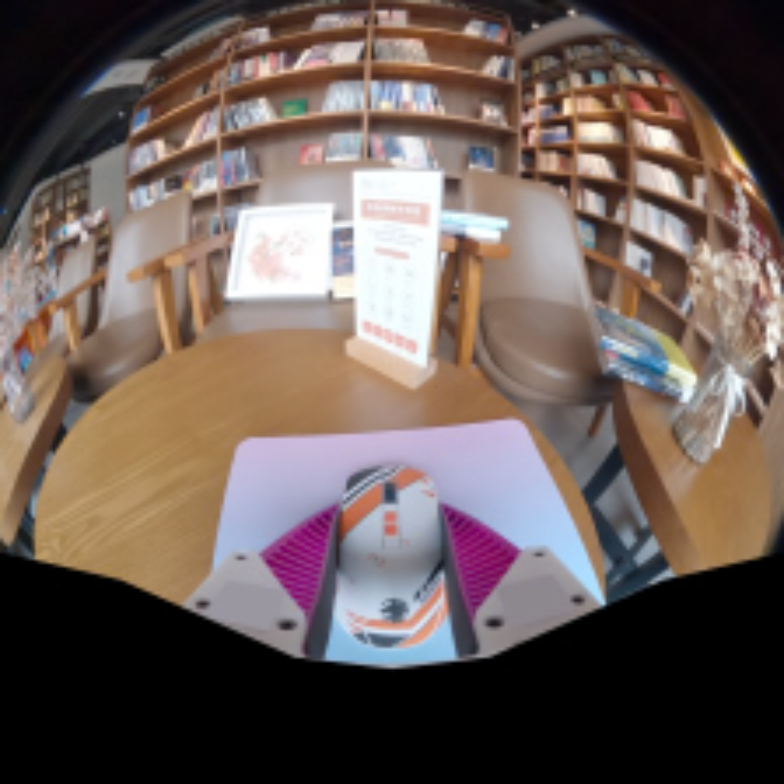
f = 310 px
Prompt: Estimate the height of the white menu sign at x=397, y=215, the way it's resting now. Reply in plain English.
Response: As it sits, the white menu sign at x=397, y=215 is 7.9 inches tall.

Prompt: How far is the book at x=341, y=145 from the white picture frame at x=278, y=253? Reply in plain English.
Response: The direct distance between the book at x=341, y=145 and the white picture frame at x=278, y=253 works out to 41.3 inches.

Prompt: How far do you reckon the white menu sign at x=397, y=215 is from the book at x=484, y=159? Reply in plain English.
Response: The distance from the white menu sign at x=397, y=215 to the book at x=484, y=159 is 67.6 inches.

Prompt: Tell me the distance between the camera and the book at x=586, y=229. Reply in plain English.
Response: The depth of the book at x=586, y=229 is 81.7 inches.

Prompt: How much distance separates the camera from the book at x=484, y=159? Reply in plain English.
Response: The camera sees the book at x=484, y=159 at a depth of 53.0 inches.

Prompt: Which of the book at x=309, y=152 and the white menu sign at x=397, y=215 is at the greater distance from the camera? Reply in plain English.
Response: Comparing how far the book at x=309, y=152 and the white menu sign at x=397, y=215 are from the camera, the farther is the book.

